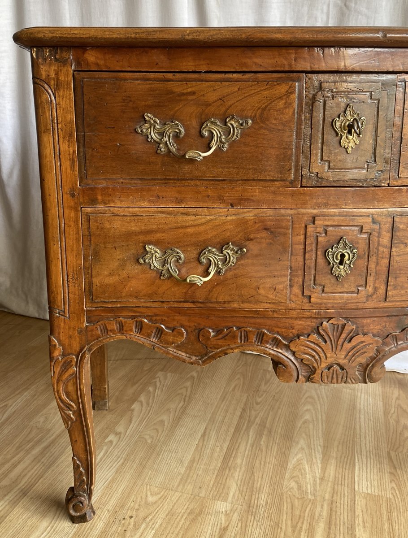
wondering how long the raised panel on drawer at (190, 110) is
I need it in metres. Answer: 0.37 metres.
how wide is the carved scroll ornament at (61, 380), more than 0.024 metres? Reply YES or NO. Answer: YES.
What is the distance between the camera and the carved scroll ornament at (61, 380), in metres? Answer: 1.45 metres.
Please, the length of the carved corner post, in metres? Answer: 0.81 metres.
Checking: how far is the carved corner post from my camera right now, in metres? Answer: 1.39 metres.
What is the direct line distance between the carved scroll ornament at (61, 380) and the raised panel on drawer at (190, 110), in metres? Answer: 0.53 metres.
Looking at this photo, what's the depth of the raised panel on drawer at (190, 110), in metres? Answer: 1.32 metres.
